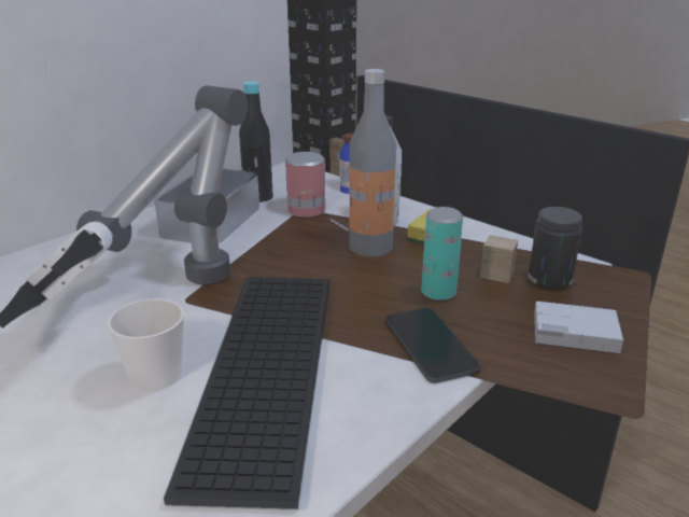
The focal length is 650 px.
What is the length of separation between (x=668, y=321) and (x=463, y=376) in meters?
1.911

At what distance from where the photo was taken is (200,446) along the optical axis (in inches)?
26.96

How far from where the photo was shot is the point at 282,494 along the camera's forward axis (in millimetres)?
627

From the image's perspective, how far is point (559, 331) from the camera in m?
0.859

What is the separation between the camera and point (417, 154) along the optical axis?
160.8cm

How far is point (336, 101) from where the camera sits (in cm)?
247.9

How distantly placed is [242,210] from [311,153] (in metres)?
0.171

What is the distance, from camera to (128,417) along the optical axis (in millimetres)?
747

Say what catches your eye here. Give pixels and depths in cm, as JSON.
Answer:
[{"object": "bottle", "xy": [256, 142], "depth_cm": 125.2}, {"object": "can", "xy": [441, 253], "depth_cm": 93.0}, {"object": "box", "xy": [577, 326], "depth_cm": 86.8}, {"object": "keyboard", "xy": [256, 401], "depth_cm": 74.5}]

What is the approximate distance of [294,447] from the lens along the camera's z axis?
67.9 cm

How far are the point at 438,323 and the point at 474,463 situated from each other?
1012 mm

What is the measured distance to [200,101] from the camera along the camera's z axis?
0.965 m

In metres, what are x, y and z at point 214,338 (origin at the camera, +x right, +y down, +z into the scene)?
(-0.176, 0.109, 0.886)

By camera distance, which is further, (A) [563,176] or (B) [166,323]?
(A) [563,176]

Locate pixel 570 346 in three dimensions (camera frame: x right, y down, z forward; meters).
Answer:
(0.303, 0.118, 0.863)

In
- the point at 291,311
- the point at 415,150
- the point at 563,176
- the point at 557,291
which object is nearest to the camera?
the point at 291,311

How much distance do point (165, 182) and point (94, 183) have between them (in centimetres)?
27.8

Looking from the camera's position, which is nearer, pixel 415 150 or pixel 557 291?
pixel 557 291
